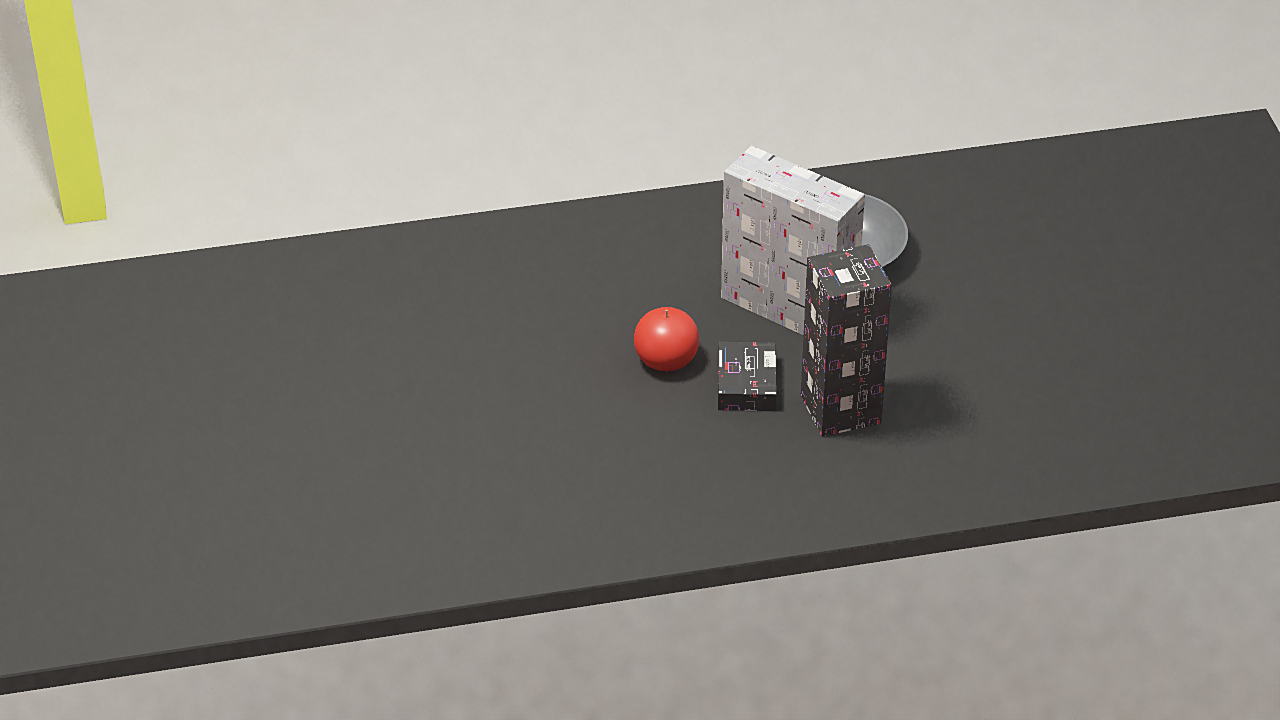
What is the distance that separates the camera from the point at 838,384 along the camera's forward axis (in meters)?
3.18

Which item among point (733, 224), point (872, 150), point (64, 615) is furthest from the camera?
point (872, 150)

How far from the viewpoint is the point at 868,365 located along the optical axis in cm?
317.9

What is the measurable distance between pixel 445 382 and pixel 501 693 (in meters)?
0.91

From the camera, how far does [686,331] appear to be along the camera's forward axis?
128.87 inches

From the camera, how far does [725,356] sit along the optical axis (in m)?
3.29

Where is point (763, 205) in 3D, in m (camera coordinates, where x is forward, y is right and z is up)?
(3.265, 0.139, 0.173)

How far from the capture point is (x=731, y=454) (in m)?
3.21

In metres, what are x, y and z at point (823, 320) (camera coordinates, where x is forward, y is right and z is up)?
(3.130, 0.197, 0.043)

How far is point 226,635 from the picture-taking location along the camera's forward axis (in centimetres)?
302.4

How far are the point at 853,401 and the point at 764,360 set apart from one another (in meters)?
0.13

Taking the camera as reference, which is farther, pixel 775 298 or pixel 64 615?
pixel 775 298

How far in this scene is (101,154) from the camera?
4963 mm

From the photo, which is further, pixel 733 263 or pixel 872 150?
pixel 872 150

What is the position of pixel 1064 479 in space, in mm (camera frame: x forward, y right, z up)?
(3185, 465, -131)

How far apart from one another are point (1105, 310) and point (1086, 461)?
0.826 feet

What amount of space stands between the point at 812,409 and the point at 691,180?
5.587ft

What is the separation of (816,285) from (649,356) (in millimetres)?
245

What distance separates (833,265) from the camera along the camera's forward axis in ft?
10.26

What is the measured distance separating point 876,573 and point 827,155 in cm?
96.4

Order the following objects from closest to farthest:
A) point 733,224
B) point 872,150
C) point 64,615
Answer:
point 64,615 → point 733,224 → point 872,150

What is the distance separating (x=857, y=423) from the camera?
3.24 meters
